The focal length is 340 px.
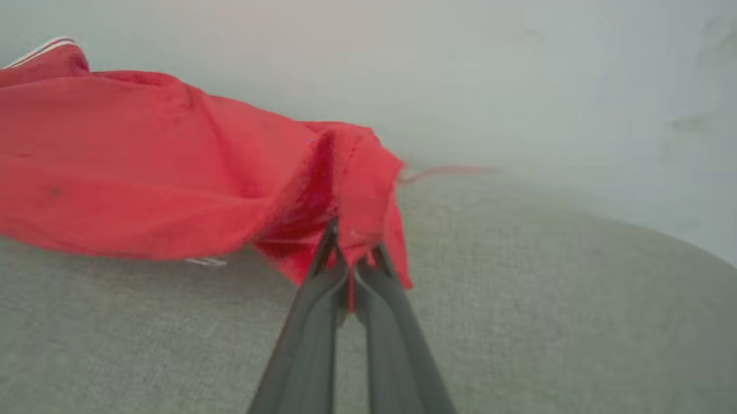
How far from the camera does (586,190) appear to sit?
47.7 cm

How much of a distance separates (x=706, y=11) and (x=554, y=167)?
0.686 feet

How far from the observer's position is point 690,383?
19.6 cm

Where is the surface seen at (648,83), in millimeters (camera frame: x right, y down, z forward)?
(300, -132, 367)

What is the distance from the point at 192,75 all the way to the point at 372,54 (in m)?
0.251

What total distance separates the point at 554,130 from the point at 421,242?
0.295 m

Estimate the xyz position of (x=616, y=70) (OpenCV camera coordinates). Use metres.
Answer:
(0.263, -0.145, 0.364)

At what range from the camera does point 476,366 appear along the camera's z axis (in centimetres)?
17.6

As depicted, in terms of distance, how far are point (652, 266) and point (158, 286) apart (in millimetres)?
343

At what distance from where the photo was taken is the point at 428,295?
20.1 centimetres

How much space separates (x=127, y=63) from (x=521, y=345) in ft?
1.863

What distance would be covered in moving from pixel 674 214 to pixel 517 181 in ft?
0.736

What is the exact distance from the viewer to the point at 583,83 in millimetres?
378

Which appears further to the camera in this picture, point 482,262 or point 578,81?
point 578,81

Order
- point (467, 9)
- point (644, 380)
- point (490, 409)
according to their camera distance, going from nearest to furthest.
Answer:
1. point (490, 409)
2. point (644, 380)
3. point (467, 9)

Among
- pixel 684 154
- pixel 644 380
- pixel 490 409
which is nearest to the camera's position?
pixel 490 409

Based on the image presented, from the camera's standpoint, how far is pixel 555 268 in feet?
0.788

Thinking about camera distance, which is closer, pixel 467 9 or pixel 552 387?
pixel 552 387

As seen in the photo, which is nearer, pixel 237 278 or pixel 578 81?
pixel 237 278

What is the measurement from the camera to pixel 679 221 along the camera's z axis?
48.5 centimetres

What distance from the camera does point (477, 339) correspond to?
188 mm

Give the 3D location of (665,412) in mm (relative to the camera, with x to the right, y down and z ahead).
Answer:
(159, 110, 180)

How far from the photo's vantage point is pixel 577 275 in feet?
0.787
